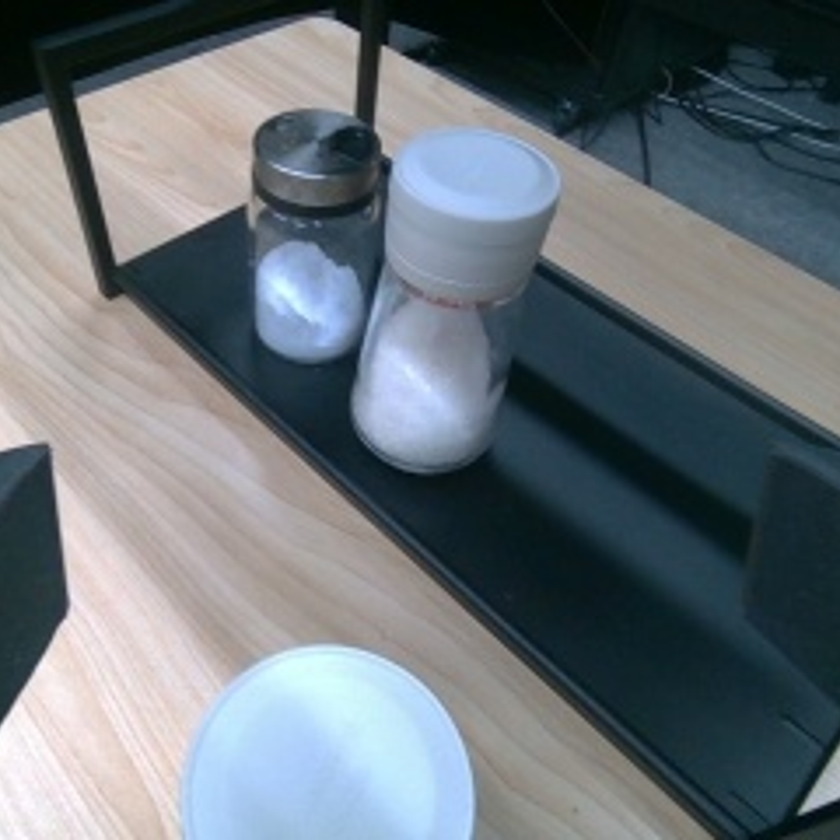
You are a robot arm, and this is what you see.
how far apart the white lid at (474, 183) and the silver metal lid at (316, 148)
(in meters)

Roughly 0.087 meters.

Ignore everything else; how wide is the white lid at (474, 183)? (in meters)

It's about 0.050 meters across.

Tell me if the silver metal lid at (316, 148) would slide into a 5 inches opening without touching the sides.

yes

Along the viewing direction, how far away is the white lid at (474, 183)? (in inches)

I'd estimate 9.3 inches.

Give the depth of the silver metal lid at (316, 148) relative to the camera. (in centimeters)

It's 30.0 centimeters away.

